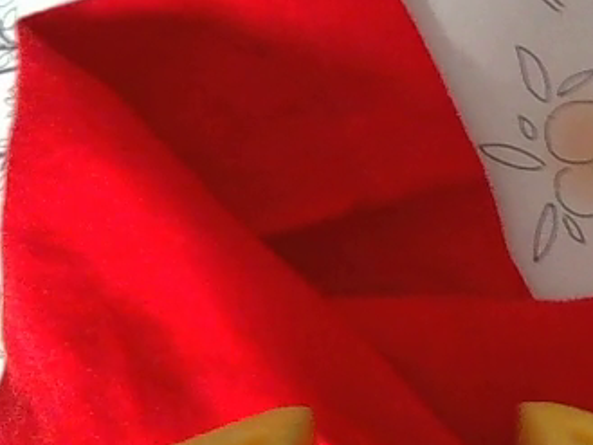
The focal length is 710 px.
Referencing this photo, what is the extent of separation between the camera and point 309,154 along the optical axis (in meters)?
0.124

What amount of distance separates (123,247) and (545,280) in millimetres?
71

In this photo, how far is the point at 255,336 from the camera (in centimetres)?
11.0

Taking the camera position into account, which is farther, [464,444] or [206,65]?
[206,65]

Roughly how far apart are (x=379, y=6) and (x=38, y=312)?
3.15 inches

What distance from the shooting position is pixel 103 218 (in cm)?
12.5

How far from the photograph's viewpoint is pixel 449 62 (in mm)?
120

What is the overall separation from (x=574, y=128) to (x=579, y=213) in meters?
0.014

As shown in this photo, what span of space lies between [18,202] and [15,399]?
4.1 cm

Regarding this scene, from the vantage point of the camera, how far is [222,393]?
116 millimetres

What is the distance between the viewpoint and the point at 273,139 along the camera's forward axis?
0.412 feet

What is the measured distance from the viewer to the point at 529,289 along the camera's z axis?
0.117 meters

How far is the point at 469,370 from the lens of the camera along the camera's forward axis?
0.107 meters

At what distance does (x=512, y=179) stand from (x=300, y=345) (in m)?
0.045

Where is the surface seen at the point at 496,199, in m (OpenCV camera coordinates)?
(0.035, -0.004, 0.119)

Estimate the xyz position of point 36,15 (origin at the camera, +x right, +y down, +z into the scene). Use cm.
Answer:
(-5.0, -4.0, 14.3)

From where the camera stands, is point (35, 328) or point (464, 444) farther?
point (35, 328)

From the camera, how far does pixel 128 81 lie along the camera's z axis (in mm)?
133

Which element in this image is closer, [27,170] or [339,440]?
[339,440]

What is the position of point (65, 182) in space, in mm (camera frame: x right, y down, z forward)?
(-39, -7, 128)
